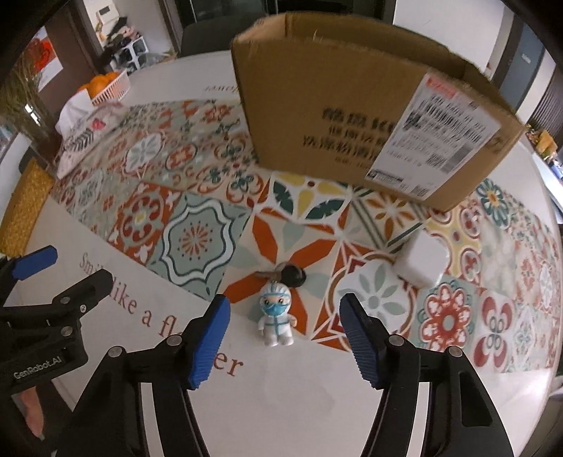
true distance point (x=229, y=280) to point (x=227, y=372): 9 cm
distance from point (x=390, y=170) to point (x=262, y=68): 14 cm
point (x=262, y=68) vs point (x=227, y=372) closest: point (x=262, y=68)
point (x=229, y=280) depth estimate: 19 cm
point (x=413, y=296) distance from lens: 18 cm
